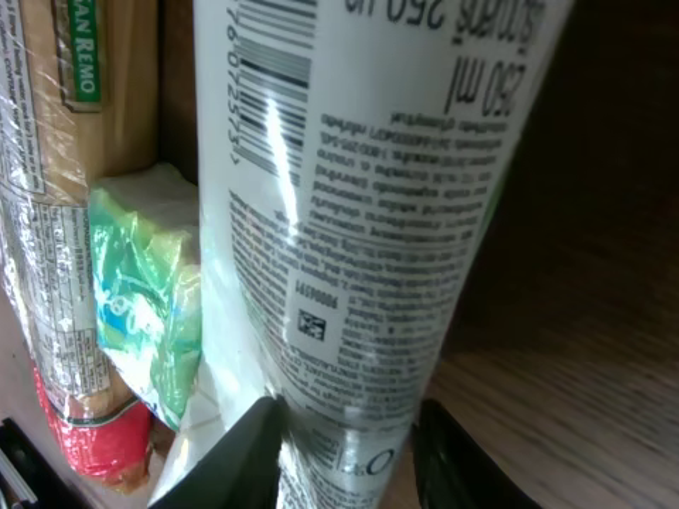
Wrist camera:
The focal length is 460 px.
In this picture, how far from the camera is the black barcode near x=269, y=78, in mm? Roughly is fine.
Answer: Estimated at 59 millimeters.
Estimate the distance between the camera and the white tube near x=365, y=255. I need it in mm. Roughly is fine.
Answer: It's about 64 millimeters away.
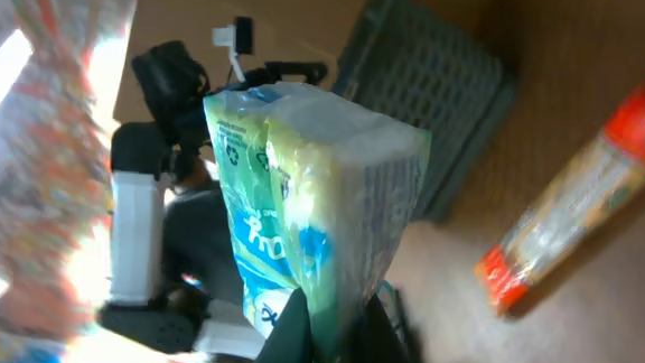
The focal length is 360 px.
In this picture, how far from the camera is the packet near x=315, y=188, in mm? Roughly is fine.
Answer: Estimated at 73 millimeters.
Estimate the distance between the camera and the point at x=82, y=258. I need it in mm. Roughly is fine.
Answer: It's about 3009 millimeters away.
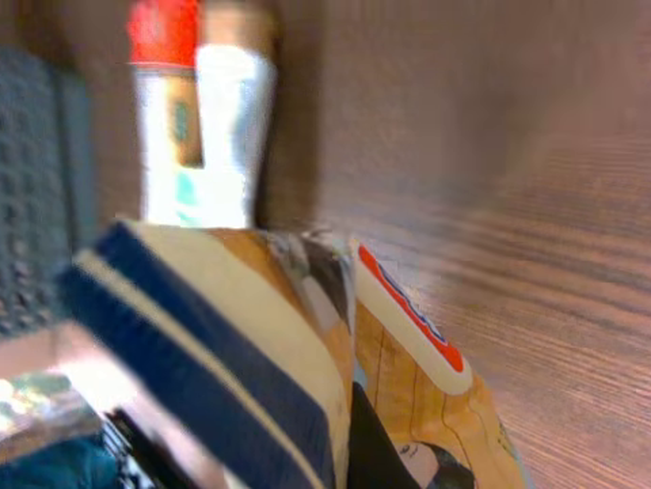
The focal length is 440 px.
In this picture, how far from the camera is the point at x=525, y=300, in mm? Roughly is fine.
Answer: Estimated at 202 millimeters.
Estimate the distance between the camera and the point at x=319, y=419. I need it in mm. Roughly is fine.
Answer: It's about 71 millimeters away.
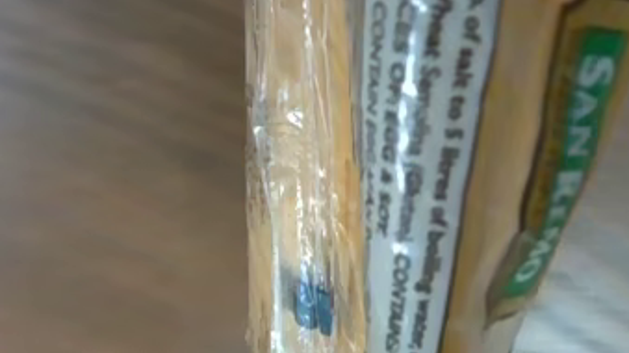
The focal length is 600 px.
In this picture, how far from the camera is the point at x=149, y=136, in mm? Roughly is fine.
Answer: Estimated at 134 millimeters.
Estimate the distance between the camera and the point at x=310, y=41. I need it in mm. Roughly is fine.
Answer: It's about 106 millimeters away.
